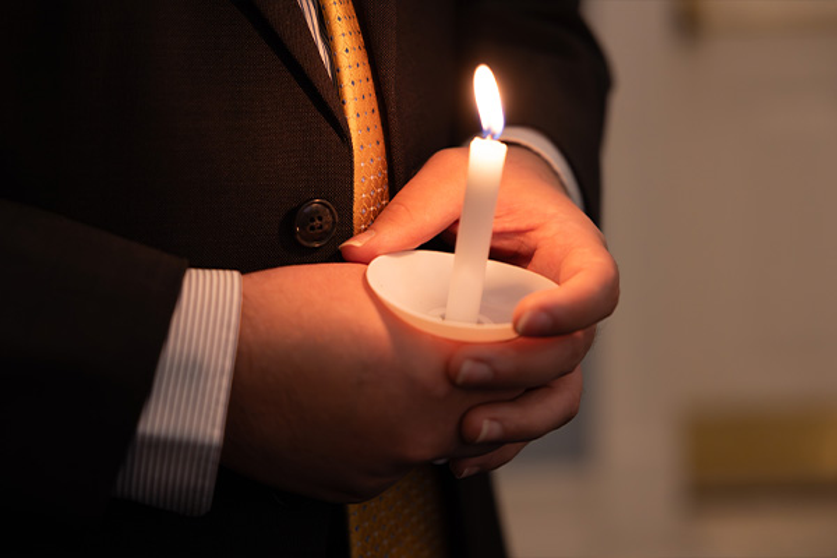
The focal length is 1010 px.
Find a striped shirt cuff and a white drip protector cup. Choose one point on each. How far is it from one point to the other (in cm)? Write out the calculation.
Striped shirt cuff: pixel (187, 401), depth ≈ 40.9 cm
White drip protector cup: pixel (431, 288), depth ≈ 44.6 cm
Difference across the image ≈ 10.9 cm
Depth difference = 44.6 - 40.9 = 3.7 cm
Straight-line distance = √(difference across the image² + depth difference²) = √(10.9² + 3.7²) = 11.5 cm
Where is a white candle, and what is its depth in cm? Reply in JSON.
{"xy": [479, 205], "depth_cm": 39.2}
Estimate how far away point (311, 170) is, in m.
0.469
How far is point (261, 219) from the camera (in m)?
0.468
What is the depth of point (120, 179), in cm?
45.2
